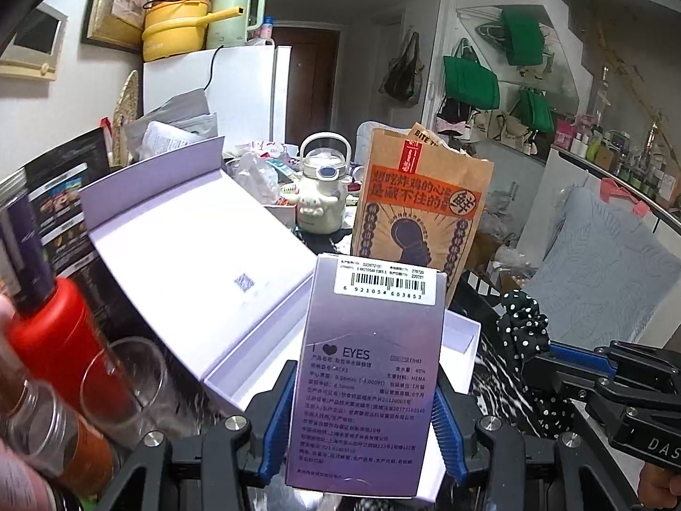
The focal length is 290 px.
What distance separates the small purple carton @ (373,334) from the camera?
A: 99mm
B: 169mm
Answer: A
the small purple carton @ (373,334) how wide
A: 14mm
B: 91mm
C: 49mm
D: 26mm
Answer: C
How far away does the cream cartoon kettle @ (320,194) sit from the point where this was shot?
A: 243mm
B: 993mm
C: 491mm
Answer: C
